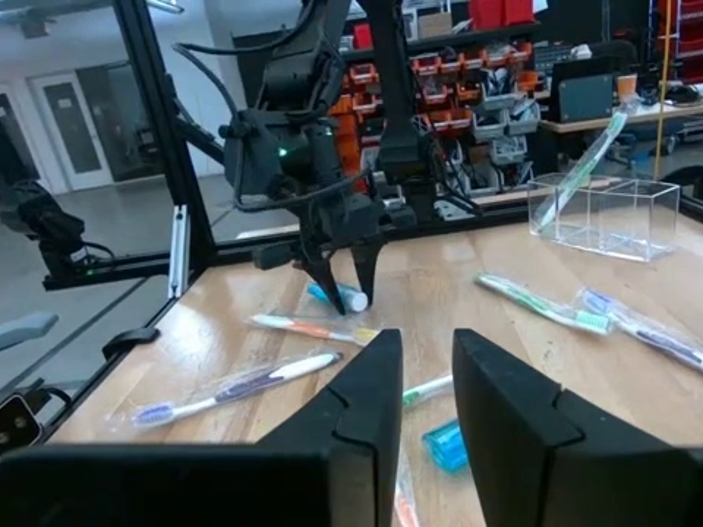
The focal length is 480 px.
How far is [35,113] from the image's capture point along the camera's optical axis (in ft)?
15.248

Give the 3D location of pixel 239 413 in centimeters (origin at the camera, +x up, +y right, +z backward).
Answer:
(-12.4, -9.2, -39.8)

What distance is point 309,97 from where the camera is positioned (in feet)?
1.530

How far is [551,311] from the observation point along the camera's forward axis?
45.7 centimetres

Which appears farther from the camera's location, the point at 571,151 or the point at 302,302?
the point at 571,151

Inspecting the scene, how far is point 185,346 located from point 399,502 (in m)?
0.332

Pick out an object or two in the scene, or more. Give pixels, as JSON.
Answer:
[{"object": "toothbrush", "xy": [590, 161]}]

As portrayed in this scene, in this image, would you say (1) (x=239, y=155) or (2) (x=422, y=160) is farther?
(2) (x=422, y=160)

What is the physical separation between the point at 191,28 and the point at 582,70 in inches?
155.11

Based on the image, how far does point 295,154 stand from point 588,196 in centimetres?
37.3

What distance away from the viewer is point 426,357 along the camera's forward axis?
1.390 feet

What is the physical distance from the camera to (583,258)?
56.3 cm

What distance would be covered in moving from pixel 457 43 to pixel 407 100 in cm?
174.6

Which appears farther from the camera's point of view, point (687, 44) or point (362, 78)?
point (687, 44)

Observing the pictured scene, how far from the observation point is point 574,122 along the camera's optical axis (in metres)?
2.097

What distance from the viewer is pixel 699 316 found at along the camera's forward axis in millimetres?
401

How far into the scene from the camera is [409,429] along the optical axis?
0.339 metres

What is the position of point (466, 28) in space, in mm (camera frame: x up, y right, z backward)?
(1100, 540, -2184)
